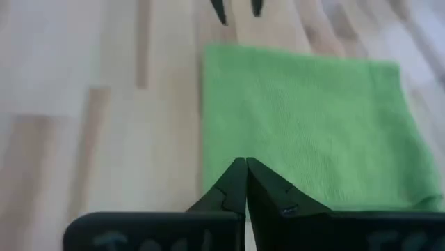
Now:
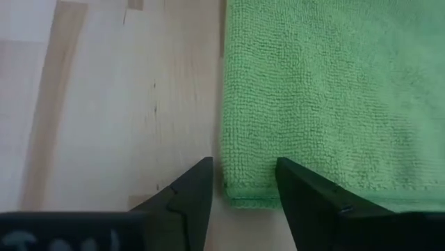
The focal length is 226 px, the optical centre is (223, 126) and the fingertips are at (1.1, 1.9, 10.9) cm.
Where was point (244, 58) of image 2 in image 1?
[216, 114]
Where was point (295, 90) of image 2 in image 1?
[252, 133]
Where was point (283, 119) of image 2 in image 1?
[245, 154]
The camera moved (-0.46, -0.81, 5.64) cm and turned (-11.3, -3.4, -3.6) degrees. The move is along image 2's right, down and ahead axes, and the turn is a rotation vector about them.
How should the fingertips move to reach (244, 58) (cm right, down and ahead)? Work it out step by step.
In image 1: (216, 114)
Lens distortion: small
Corrected for the turn = (216, 114) rotated by (11.3, 3.4, 3.6) degrees = (232, 68)
Parallax in x = 232 - 244 = -12 px
Pixels from centre = 232 - 223 = 9 px
Depth = (focal length · move right - pixels from centre · move ahead) / parallax = (226 · (-0.46) - 9 · 5.64) / (-12) = (-103.96 - 50.76) / (-12) = -154.72 / (-12) = 12.9 cm
Right of the camera = (x - centre x) · depth / focal length = (244 - 223) · 12.9 / 226 = 1.2 cm
Down from the camera = (y - centre y) · depth / focal length = (58 - 126) · 12.9 / 226 = -3.9 cm
From the fingertips = (right, down, depth) - fingertips = (1.2, -3.9, 12.9) - (1.1, 1.9, 10.9) = (0.1, -5.8, 2.0) cm
If I closed now, would that point be between the fingertips? no
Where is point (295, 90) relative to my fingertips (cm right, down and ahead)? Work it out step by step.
In image 1: (252, 133)
Lens distortion: small
Corrected for the turn = (252, 133) rotated by (11.3, 3.4, 3.6) degrees = (267, 90)
Parallax in x = 267 - 295 = -28 px
Pixels from centre = 267 - 223 = 44 px
Depth = (focal length · move right - pixels from centre · move ahead) / parallax = (226 · (-0.46) - 44 · 5.64) / (-28) = (-103.96 - 248.16) / (-28) = -352.12 / (-28) = 12.6 cm
Right of the camera = (x - centre x) · depth / focal length = (295 - 223) · 12.6 / 226 = 4.0 cm
Down from the camera = (y - centre y) · depth / focal length = (90 - 126) · 12.6 / 226 = -2.0 cm
From the fingertips = (right, down, depth) - fingertips = (4.0, -2.0, 12.6) - (1.1, 1.9, 10.9) = (2.9, -3.9, 1.7) cm
If I closed now, would that point be between the fingertips? no
